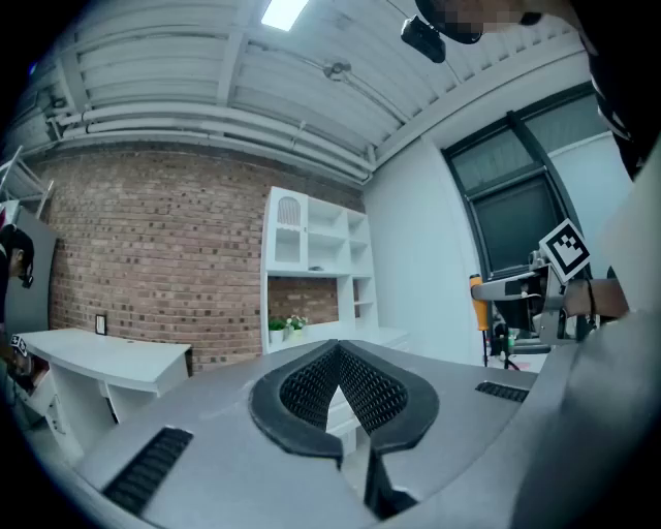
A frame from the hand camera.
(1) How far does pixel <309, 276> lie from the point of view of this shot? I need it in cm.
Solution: 133.1 cm
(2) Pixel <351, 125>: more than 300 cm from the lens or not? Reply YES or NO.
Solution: NO
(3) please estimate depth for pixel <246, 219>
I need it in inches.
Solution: 48.8 in
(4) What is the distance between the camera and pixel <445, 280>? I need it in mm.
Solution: 1164 mm
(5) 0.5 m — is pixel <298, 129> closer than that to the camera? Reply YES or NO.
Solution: NO
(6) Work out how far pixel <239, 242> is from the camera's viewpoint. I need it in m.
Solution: 1.178 m
